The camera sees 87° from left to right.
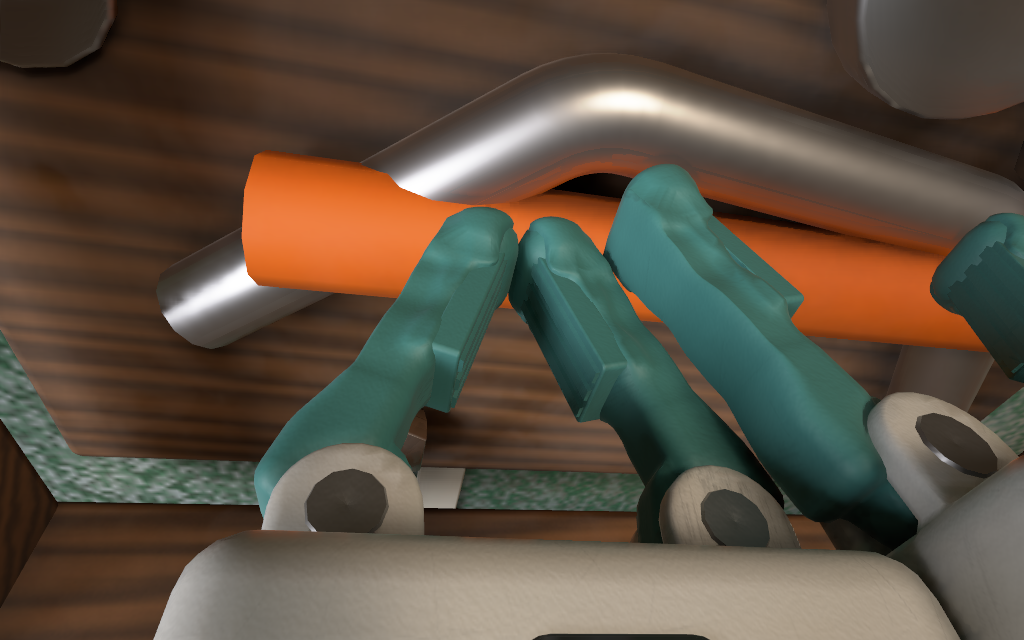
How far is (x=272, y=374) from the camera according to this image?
0.868 feet

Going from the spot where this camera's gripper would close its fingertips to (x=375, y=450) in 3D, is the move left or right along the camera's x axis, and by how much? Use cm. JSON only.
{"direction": "left", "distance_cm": 1.7}

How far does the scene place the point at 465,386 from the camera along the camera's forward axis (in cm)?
28.3

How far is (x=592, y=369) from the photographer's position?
0.301 ft

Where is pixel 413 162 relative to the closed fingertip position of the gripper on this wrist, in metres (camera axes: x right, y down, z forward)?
(-0.030, -0.033, 0.046)

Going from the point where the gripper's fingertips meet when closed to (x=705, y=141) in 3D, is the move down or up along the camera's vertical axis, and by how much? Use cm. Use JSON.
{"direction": "up", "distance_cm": 3.9}

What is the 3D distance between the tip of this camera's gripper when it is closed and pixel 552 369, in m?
0.031

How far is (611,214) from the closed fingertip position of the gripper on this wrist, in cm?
7.2

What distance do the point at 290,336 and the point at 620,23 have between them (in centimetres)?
18.7

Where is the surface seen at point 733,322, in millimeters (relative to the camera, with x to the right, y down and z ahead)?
(34, 0, 84)

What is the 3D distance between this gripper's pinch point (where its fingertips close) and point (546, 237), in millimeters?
16

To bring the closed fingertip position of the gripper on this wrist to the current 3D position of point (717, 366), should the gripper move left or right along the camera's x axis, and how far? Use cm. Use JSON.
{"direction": "right", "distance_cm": 3.4}

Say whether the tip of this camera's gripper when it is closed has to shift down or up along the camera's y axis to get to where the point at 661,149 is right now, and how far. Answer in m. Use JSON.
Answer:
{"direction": "up", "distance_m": 0.036}

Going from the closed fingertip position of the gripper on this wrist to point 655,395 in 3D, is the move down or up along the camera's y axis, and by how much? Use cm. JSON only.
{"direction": "down", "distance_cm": 2.8}

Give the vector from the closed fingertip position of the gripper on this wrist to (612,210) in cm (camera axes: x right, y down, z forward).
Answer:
(3.4, -2.2, 6.2)

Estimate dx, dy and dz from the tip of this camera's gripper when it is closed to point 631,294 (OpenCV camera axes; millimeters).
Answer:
(41, 7, 64)

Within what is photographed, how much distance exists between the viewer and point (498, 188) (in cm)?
16.8

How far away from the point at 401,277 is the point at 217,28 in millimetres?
92

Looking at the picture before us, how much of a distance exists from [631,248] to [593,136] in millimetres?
68

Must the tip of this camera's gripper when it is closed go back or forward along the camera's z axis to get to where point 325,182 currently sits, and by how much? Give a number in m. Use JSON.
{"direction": "forward", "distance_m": 0.041}
